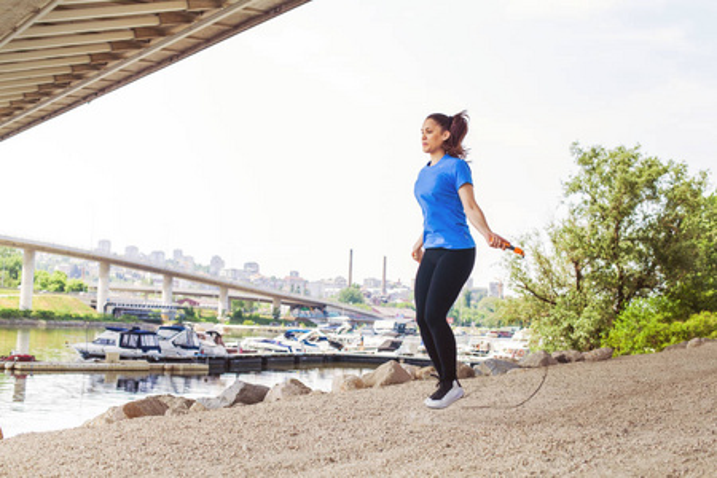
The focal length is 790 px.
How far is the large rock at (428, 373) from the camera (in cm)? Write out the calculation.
Endpoints: (415, 374), (438, 374)
Actual span ≈ 27.7 cm
Apparent span = 438 - 415 = 23 px
Depth = focal length × actual span / apparent span = 790 × 27.7 / 23 = 951.4 cm
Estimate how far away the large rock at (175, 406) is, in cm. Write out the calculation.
Endpoints: (162, 400), (194, 400)
Actual span ≈ 29.2 cm
Apparent span = 194 - 162 = 32 px
Depth = focal length × actual span / apparent span = 790 × 29.2 / 32 = 720.9 cm
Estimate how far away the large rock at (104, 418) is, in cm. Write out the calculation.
Endpoints: (82, 425), (124, 413)
Actual span ≈ 36.5 cm
Apparent span = √((124 - 82)² + (425 - 413)²) = 44 px
Depth = focal length × actual span / apparent span = 790 × 36.5 / 44 = 655.3 cm
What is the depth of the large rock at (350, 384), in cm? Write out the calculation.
Endpoints: (331, 387), (365, 383)
Actual span ≈ 36.0 cm
Apparent span = √((365 - 331)² + (387 - 383)²) = 34 px
Depth = focal length × actual span / apparent span = 790 × 36.0 / 34 = 836.5 cm
